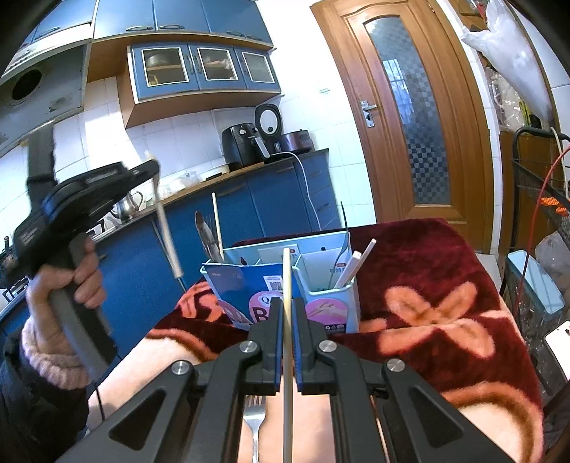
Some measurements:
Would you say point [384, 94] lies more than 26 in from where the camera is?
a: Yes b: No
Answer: a
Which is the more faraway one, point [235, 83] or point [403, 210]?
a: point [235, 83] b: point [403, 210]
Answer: b
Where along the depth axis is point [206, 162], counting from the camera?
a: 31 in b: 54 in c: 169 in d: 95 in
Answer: b
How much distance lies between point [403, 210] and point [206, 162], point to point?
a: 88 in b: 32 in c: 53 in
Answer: c
